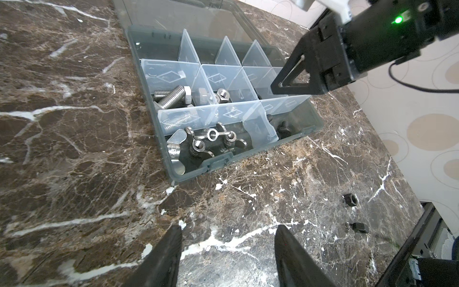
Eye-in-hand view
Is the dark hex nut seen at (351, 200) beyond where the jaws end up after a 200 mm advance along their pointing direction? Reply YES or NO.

NO

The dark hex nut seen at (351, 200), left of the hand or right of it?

Right

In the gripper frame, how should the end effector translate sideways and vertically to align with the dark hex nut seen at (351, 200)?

Right by 245 mm, then down by 151 mm

